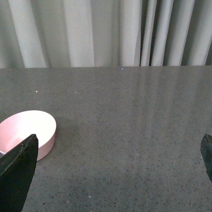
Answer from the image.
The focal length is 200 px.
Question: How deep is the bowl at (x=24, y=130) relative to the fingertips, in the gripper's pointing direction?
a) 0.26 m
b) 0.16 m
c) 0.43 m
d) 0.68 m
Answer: a)

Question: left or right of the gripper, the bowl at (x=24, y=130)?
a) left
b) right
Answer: a)

